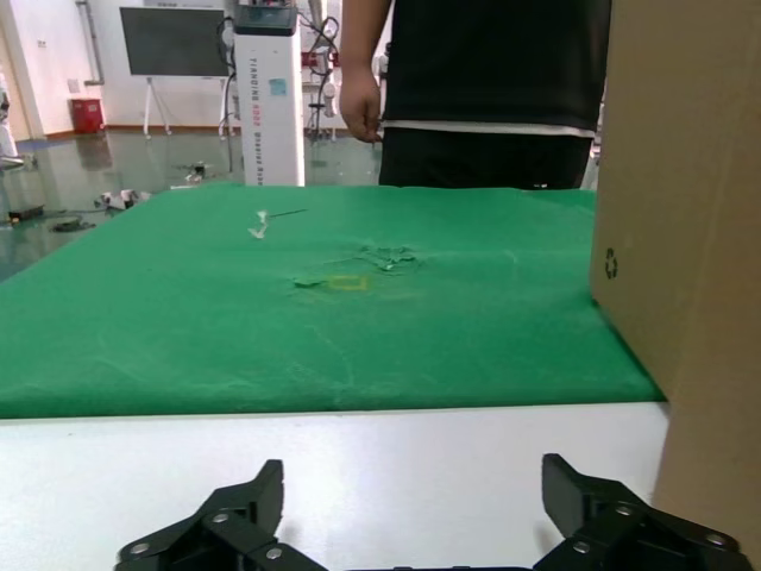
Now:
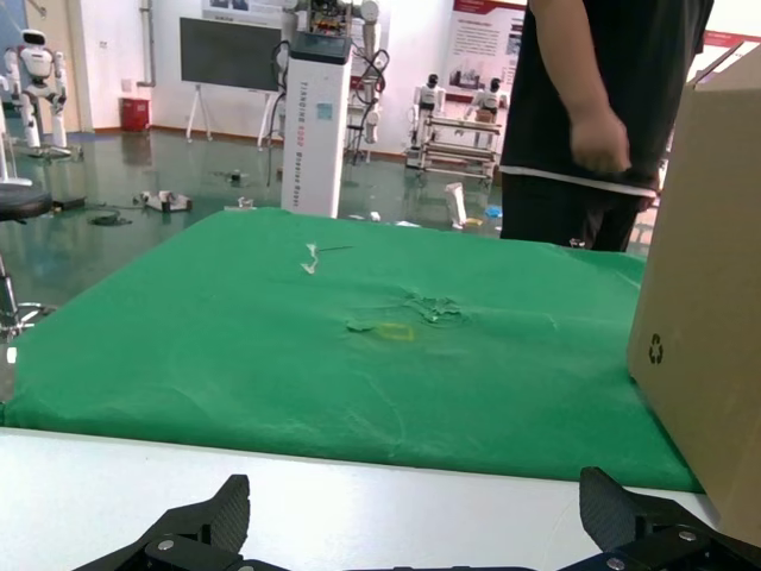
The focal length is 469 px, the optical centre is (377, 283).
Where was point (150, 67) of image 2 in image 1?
[96, 63]
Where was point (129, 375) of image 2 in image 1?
[52, 354]
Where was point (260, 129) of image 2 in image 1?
[220, 117]
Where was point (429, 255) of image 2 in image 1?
[386, 209]
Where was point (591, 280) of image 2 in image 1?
[553, 216]
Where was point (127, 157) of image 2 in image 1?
[85, 160]
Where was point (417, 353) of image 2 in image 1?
[370, 301]
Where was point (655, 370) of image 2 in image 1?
[612, 284]
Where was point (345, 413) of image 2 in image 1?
[289, 365]
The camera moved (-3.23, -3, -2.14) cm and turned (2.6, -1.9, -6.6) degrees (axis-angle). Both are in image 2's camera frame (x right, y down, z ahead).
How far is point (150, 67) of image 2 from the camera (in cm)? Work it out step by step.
Match in image 1: (96, 63)
Lens distortion: small
Corrected for the turn = (96, 63) rotated by (-2.6, 1.9, 6.6) degrees = (147, 64)
Shift in x = 147 − 150 = -3 px, too small to triangulate
Depth by eye ≈ 570.4 cm
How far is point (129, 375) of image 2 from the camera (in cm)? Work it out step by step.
Match in image 1: (52, 354)
Lens distortion: small
Corrected for the turn = (52, 354) rotated by (-2.6, 1.9, 6.6) degrees = (66, 338)
Shift in x = 66 − 129 = -63 px
Pixels from centre = 66 − 377 = -311 px
Depth = (focal length × move right − pixels from centre × move ahead) ÷ shift = (469 × (-3.23) − (-311) × (-2.14)) ÷ (-63) = (-1514.87 − 665.54) ÷ (-63) = -2180.41 ÷ (-63) = 34.6 cm
